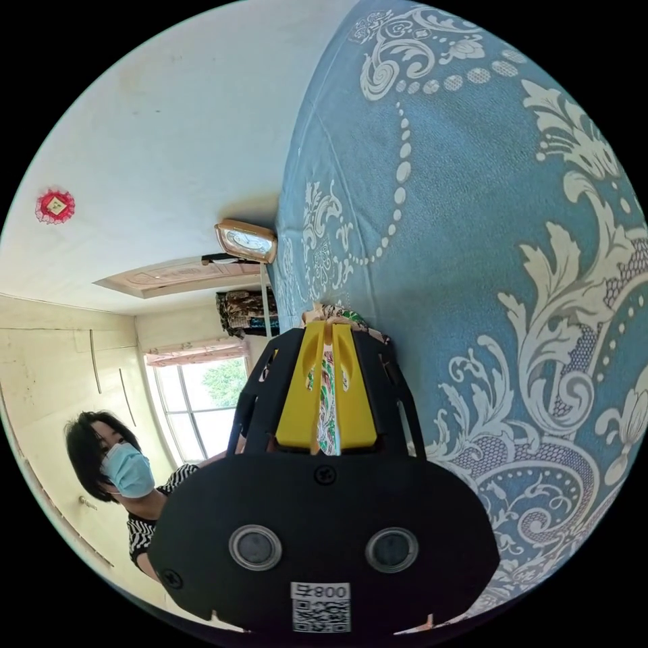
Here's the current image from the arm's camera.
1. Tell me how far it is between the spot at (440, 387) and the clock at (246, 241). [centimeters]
132.1
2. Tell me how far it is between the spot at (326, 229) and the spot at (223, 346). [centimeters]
369.0
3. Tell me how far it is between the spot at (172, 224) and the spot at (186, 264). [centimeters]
91.6
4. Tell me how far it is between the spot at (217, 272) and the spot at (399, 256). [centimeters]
246.7
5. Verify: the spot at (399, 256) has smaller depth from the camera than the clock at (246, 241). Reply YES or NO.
YES
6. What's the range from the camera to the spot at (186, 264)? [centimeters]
154.1
